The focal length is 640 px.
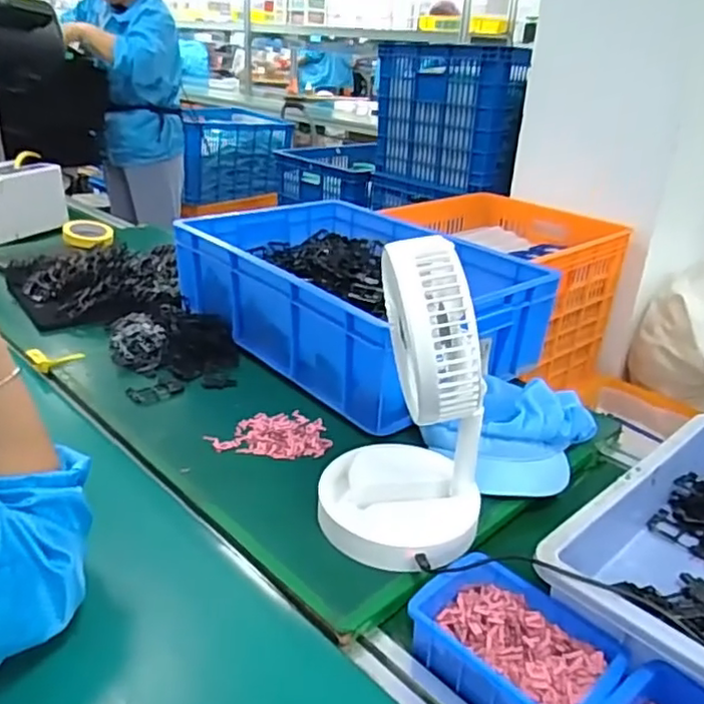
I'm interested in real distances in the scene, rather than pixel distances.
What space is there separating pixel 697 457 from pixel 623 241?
83.7cm

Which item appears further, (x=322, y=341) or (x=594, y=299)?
(x=594, y=299)

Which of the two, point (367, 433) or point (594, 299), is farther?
point (594, 299)

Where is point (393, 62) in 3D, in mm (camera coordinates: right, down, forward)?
(114, -795, 1770)

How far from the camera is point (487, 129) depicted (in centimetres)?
165.4

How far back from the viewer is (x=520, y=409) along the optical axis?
717 mm

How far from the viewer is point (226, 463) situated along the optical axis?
713 mm

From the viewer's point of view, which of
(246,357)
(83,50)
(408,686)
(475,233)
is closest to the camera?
(408,686)

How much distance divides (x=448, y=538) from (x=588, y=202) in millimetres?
1207

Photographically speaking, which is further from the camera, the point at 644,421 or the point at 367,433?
the point at 644,421

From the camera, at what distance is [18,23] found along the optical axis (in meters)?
0.30

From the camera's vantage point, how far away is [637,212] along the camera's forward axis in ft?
4.84

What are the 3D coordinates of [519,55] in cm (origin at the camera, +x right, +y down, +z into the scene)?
(39.5, -69.6, 151.3)

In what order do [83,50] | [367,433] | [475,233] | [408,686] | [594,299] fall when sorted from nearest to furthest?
[408,686]
[367,433]
[594,299]
[475,233]
[83,50]

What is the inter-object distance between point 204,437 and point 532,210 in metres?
1.16

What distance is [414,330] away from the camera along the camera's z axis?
0.49 m

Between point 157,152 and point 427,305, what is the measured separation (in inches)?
78.40

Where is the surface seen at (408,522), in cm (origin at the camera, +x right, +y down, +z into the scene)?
(5.4, 16.2, 61.1)

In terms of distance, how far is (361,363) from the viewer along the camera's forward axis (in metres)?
0.75

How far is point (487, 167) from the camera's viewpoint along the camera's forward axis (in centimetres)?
170.7

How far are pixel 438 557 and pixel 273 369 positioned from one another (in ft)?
1.32

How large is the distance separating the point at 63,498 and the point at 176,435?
0.25m

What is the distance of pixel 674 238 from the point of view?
1.75 meters
